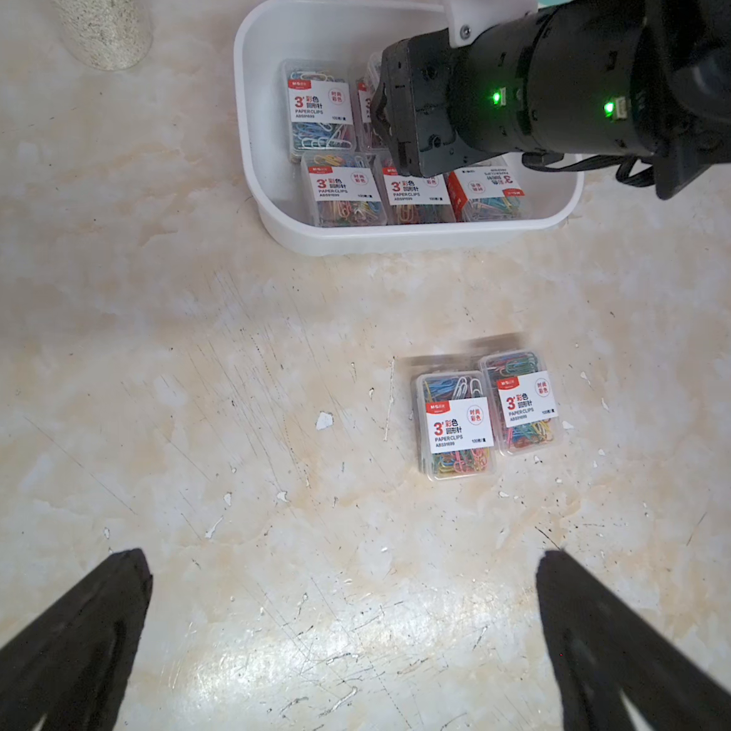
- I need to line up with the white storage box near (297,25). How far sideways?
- 2.3 centimetres to the left, roughly.
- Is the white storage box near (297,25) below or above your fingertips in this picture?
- The white storage box near (297,25) appears above the fingertips in the picture.
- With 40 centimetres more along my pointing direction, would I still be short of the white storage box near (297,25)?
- No.
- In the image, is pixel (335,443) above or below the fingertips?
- In the image, pixel (335,443) is above the fingertips.
